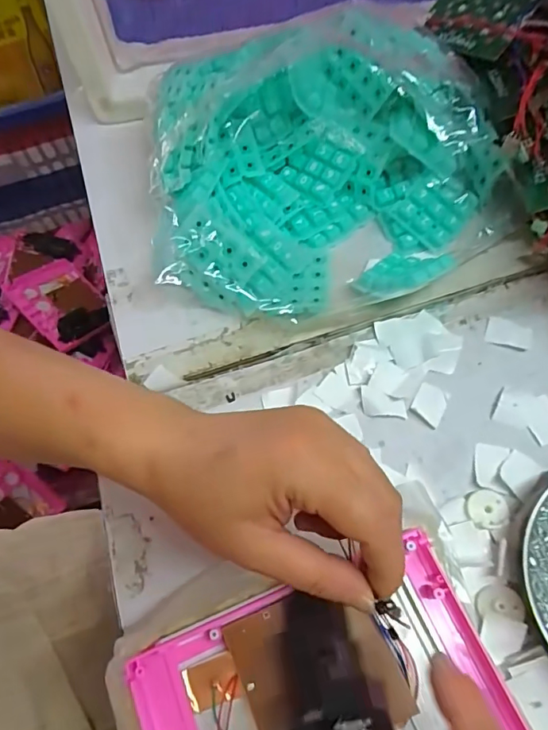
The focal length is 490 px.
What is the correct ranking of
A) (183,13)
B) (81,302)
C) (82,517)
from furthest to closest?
(81,302), (183,13), (82,517)

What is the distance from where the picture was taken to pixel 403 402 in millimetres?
330

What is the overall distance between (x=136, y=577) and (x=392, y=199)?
0.323m

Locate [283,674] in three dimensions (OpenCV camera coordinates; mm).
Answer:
(4, 150, 233)

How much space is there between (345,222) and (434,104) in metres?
0.096

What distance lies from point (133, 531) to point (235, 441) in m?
0.142

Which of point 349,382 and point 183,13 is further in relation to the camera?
point 183,13

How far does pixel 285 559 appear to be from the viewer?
0.207m

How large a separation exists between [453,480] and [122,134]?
0.418 meters

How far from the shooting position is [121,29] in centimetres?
50.7

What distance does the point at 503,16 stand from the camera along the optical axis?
0.364 meters

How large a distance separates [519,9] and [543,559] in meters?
0.366

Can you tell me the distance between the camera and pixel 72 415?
24.3cm

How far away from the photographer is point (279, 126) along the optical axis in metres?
0.383

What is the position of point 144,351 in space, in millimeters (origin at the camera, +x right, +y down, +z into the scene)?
(-94, -9, 353)

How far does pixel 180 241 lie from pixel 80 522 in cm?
26.3

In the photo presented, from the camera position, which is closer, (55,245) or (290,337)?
(290,337)

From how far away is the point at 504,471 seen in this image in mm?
309

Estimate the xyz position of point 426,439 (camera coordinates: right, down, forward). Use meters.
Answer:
(0.097, 0.049, 0.322)

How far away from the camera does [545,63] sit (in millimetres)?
329

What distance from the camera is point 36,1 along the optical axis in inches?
50.29

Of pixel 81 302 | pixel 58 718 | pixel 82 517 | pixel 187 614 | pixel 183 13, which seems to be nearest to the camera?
pixel 187 614

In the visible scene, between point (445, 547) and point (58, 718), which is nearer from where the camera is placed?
point (445, 547)
